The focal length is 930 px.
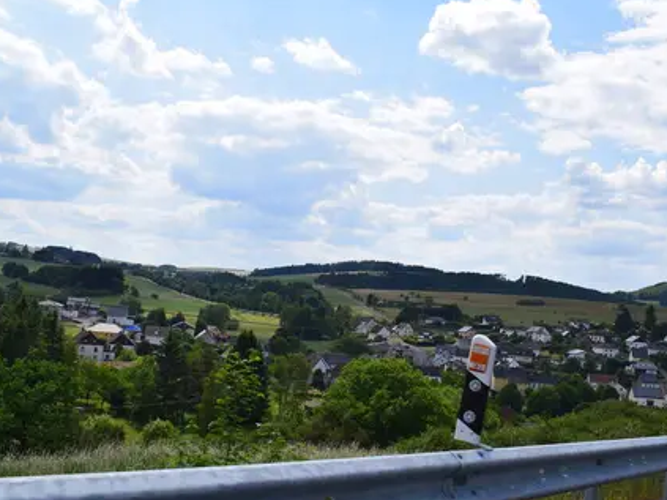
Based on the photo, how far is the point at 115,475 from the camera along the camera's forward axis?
10.8ft

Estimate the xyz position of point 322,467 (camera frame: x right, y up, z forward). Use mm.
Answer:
(-51, -1001, 4250)

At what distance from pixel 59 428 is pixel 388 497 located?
5849cm

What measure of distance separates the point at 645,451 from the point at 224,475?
227 inches

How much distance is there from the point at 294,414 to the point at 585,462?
25416 millimetres

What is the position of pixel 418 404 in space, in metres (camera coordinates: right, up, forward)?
(5.00, -9.08, 54.32)

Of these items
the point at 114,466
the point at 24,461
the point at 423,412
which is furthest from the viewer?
the point at 423,412

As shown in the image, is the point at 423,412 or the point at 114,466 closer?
the point at 114,466

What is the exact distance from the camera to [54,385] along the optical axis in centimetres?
5914

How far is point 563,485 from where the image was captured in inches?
263

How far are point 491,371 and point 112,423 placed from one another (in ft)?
237

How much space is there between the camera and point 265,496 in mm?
3896

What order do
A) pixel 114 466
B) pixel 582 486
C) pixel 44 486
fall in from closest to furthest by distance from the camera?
pixel 44 486, pixel 582 486, pixel 114 466

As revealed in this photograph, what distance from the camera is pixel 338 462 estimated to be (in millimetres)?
4402

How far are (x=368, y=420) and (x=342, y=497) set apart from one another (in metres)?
50.6

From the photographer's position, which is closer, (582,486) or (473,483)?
(473,483)

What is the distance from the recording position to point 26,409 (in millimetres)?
59256

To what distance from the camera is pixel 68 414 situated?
60.5m

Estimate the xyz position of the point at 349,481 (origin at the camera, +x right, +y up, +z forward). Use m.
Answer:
(0.08, -1.10, 4.39)

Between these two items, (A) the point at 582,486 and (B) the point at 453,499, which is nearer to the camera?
(B) the point at 453,499

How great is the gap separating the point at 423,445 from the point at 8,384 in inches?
1757

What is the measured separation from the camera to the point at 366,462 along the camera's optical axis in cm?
460

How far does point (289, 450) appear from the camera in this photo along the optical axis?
962 cm
